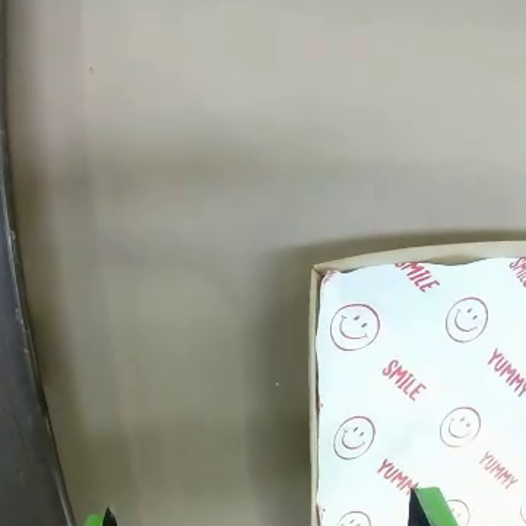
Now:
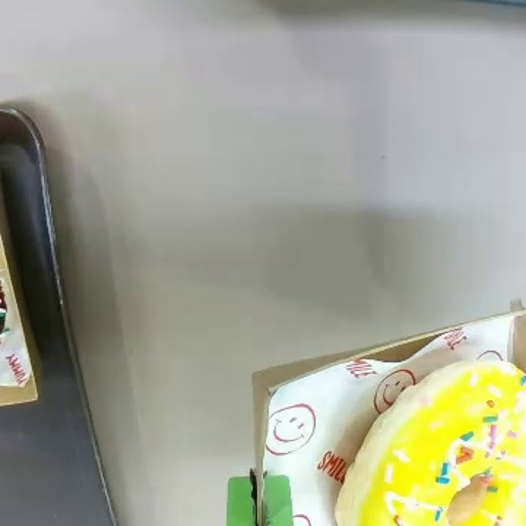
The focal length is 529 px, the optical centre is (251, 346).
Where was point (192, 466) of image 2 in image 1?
[193, 286]
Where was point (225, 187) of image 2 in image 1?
out of view
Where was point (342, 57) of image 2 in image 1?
out of view
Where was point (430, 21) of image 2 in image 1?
out of view
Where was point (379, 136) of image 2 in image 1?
out of view
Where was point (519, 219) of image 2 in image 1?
out of view
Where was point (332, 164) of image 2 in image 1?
out of view
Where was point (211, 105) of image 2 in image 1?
out of view
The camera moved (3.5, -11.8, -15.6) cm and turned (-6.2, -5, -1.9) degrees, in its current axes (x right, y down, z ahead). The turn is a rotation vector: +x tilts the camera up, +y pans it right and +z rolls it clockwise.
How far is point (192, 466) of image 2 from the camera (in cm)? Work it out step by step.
Same point in image 1: (193, 286)
Lens distortion: small
Without the rotation = (193, 286) rotated by (6.2, 5, 1.9) degrees = (242, 226)
Shift in y = 226 − 466 = -240 px
Pixels from centre = 226 − 346 = -120 px
Depth = (focal length × move down − pixels from centre × move ahead) ÷ shift = (529 × (-11.8) − (-120) × (-15.6)) ÷ (-240) = (-6242.2 − 1872) ÷ (-240) = -8114.2 ÷ (-240) = 33.8 cm
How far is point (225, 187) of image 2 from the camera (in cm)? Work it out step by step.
Same point in image 1: out of view, so can't triangulate
Estimated depth ≈ 26.9 cm
